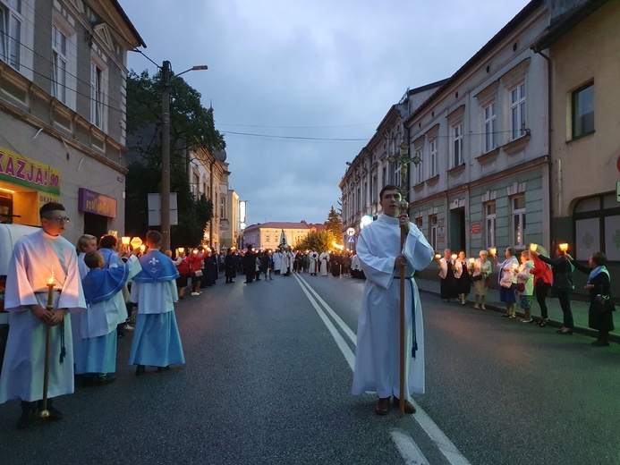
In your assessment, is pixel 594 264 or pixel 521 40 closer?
pixel 594 264

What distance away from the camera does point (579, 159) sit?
15094 mm

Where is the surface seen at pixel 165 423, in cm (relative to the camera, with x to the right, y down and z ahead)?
(-123, 163, 455)

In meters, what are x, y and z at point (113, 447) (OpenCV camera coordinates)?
(-1.48, 1.61, 3.99)

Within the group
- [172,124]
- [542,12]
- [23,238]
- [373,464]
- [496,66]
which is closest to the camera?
[373,464]

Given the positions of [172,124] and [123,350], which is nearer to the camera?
[123,350]

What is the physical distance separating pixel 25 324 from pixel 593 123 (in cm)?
1491

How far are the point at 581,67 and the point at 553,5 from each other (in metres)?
2.54

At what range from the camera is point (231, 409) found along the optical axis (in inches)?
195

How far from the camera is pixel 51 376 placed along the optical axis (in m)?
4.68

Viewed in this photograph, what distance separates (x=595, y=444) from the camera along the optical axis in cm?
400

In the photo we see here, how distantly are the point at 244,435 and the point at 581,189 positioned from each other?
1382cm

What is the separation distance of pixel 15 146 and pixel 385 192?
10.5 m

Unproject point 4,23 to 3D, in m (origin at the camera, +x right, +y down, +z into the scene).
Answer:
(-6.86, -4.69, 11.94)

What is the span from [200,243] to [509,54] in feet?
61.0

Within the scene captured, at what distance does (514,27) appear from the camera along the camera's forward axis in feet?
60.1

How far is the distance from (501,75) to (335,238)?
60019mm

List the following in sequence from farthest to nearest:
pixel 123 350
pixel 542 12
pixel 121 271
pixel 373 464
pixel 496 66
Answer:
pixel 496 66
pixel 542 12
pixel 123 350
pixel 121 271
pixel 373 464

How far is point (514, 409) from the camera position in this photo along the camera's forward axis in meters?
4.91

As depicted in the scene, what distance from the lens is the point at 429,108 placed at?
27.8 metres

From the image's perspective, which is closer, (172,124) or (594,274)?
(594,274)

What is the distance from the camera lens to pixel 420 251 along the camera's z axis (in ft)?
15.7

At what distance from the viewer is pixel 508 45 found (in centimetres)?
1912
